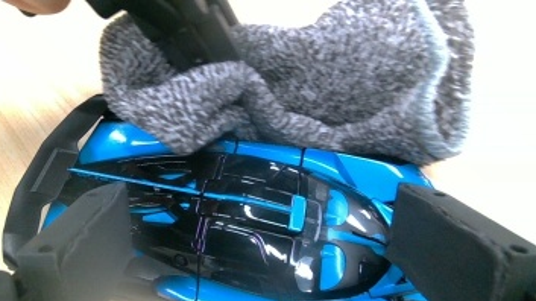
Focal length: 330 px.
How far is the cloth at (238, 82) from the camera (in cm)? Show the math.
Real span ≈ 11.7 cm
Opposite edges: (104, 82), (469, 82)
Apparent span = 469 − 104 = 365 px
Depth = focal length × real span / apparent span = 330 × 11.7 / 365 = 10.6 cm
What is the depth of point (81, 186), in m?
0.109
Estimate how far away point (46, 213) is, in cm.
10.5
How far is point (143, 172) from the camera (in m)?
0.109
